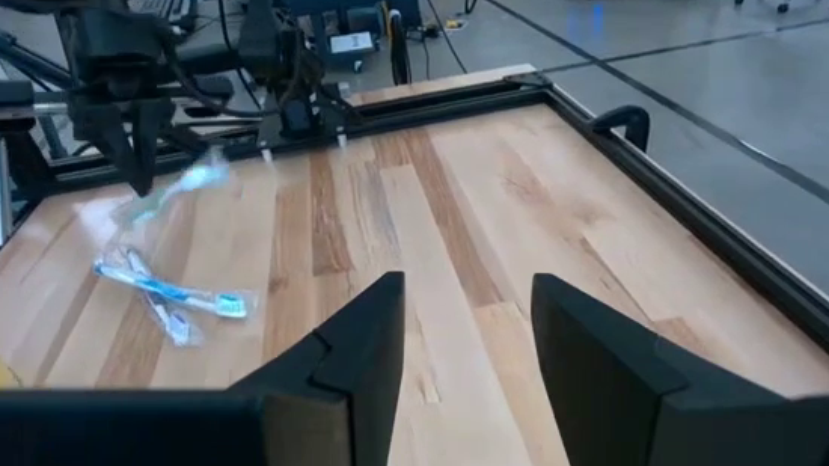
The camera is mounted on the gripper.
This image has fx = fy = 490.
How far must the end effector travel sideways and vertically to aim directly at the blue-bristled toothbrush at pixel column 226, row 305? -> Left by 7.3 in, down by 7.0 in.
What depth does the camera see the blue-bristled toothbrush at pixel column 226, row 305 at? -> 17.1 in.
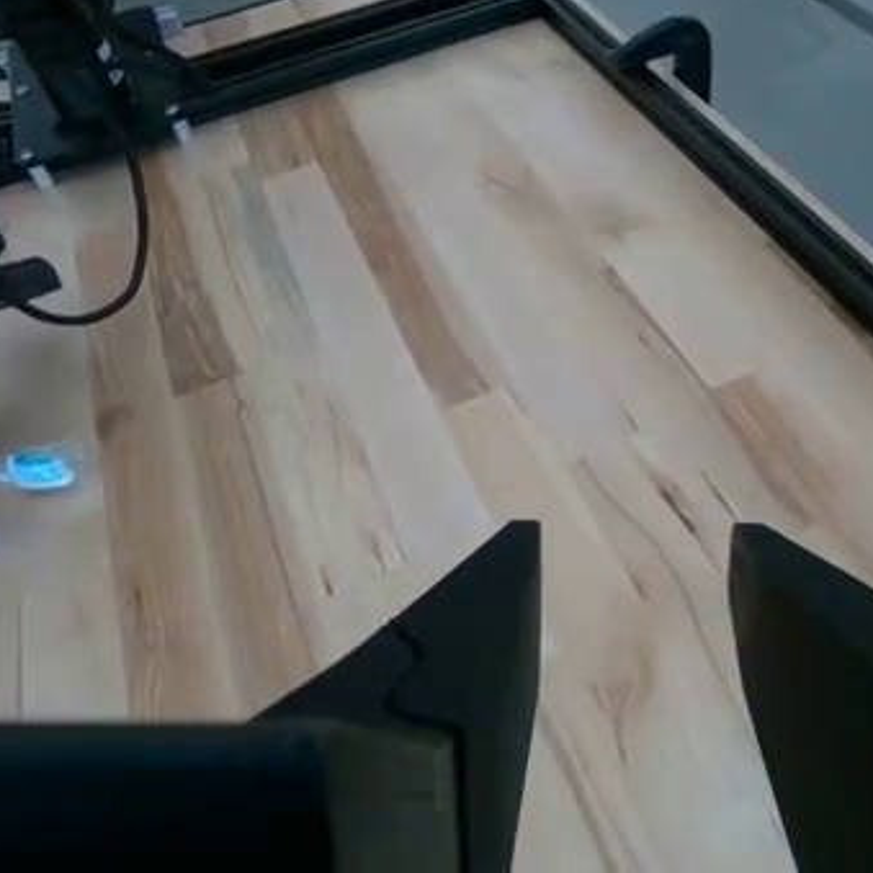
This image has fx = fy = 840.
What depth does the camera see the blue-bristled toothbrush at pixel column 37, row 472 at? -> 16.9 in.
